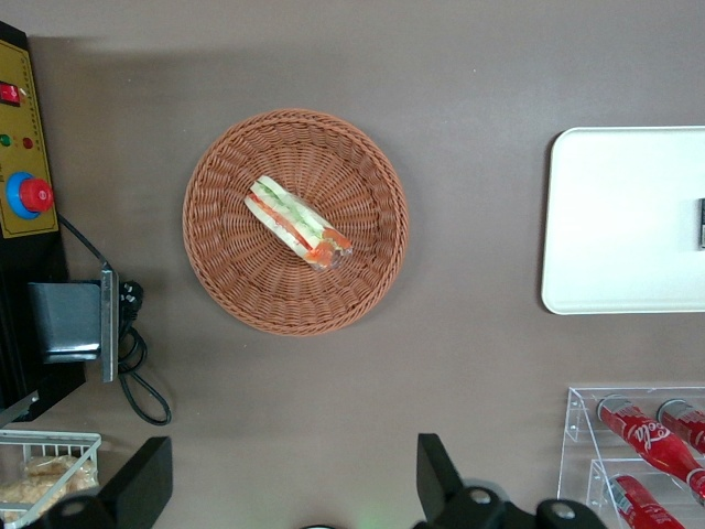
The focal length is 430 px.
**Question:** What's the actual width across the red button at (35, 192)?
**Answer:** 0.040 m

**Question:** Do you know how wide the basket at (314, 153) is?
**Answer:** 0.290 m

